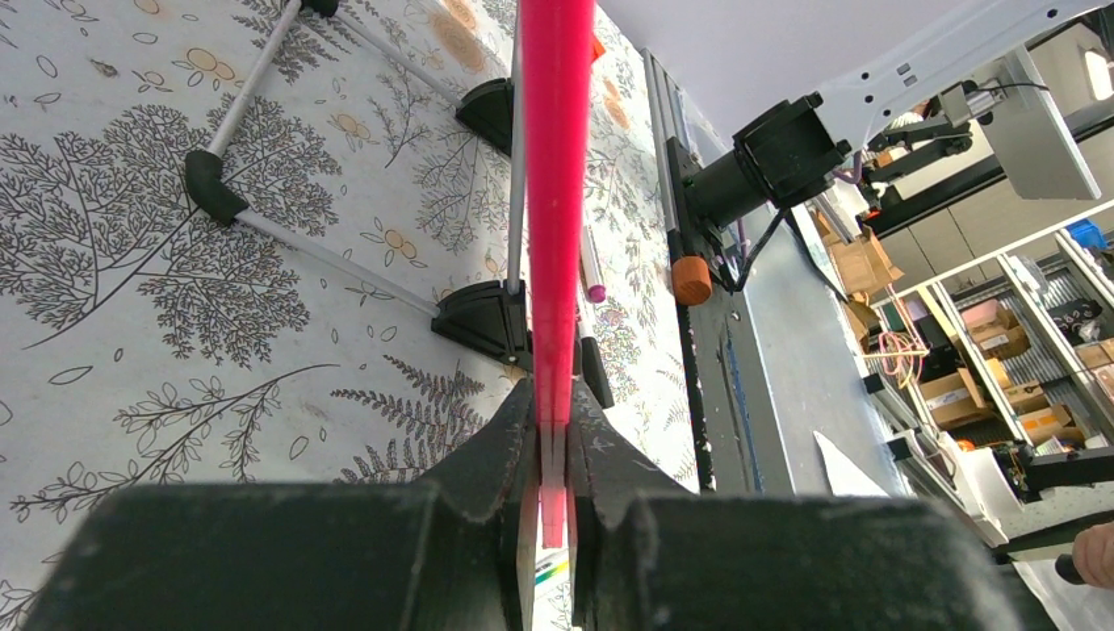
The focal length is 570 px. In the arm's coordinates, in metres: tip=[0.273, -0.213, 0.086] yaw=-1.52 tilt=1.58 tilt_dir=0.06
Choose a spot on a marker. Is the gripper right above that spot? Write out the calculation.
Marker: at (590, 285)
Spot straight below the gripper: (390, 484)
Gap right in the image ≈ 0.101 m
Gap up in the image ≈ 0.160 m
Image right, in the arm's axes = (cos(yaw), sin(yaw)) = (cos(-1.52), sin(-1.52)) = (0.051, -0.999)
Image up, in the arm's axes = (-sin(yaw), cos(yaw)) = (0.999, 0.051)
Move = gap right · image right + gap up · image up = 0.101 · (0.051, -0.999) + 0.160 · (0.999, 0.051) = (0.165, -0.093) m
New position = tip + move = (0.273, -0.213) + (0.165, -0.093) = (0.438, -0.306) m
Distance to move = √(0.165² + (-0.093)²) = 0.189 m
Lined up (within 0.02 m)? 0.189 ≥ 0.02, so no
